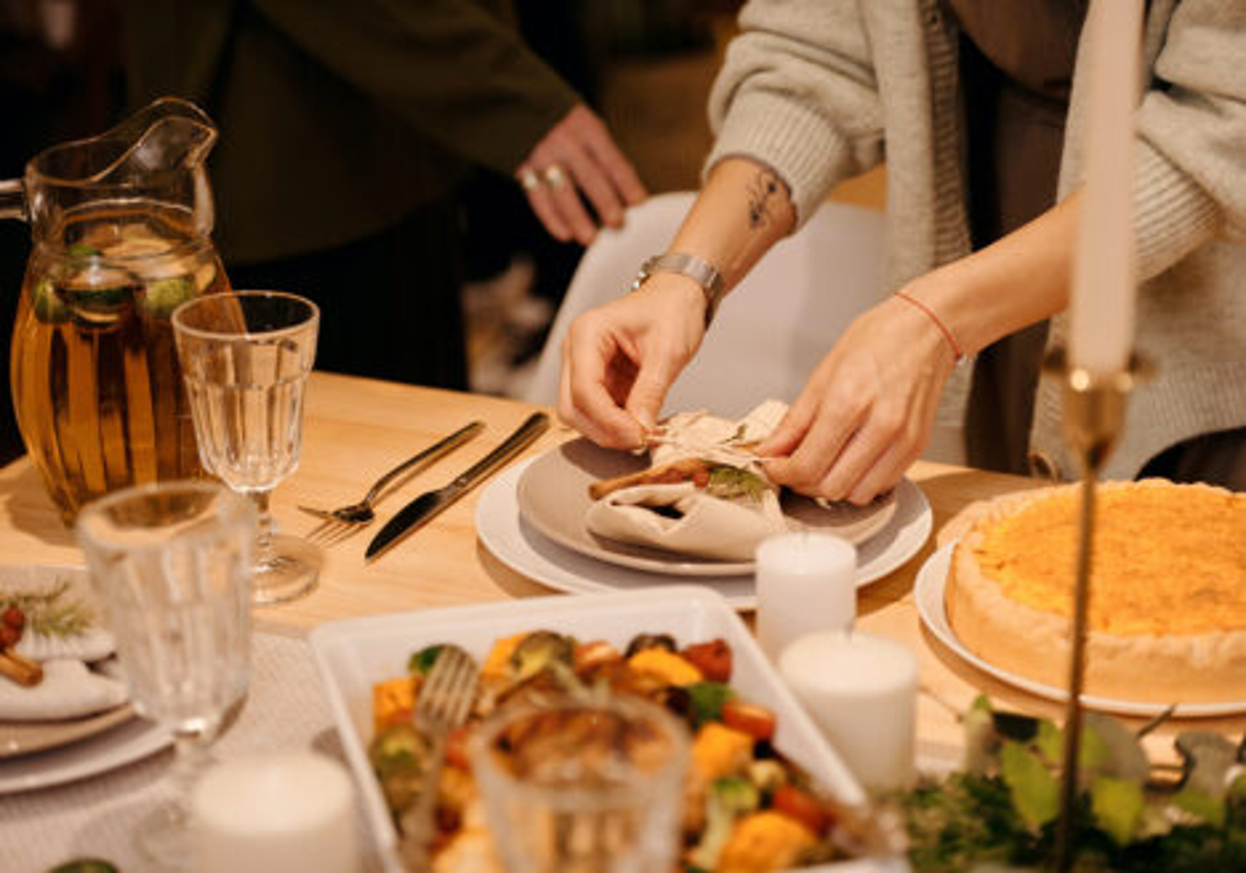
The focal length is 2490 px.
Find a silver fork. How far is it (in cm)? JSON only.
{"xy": [379, 485], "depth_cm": 152.5}
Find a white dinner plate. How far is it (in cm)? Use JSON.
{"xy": [616, 576], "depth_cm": 139.0}
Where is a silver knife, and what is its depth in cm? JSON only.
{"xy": [453, 488], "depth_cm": 151.4}
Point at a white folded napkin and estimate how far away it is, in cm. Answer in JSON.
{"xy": [696, 504], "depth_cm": 135.1}
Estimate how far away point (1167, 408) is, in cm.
168.5
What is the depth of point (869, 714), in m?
1.129
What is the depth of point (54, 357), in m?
1.410
